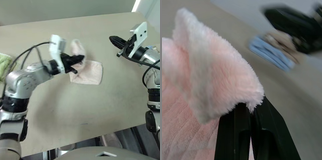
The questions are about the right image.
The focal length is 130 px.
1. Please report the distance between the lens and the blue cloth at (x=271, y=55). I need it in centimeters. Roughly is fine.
44 cm
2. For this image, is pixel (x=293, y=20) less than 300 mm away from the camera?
Yes
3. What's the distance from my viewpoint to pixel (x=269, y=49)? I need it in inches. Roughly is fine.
18 in
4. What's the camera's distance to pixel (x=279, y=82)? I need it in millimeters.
380 mm
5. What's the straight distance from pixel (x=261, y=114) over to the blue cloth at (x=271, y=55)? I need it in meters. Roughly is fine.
0.40 m
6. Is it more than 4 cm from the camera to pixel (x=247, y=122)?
Yes
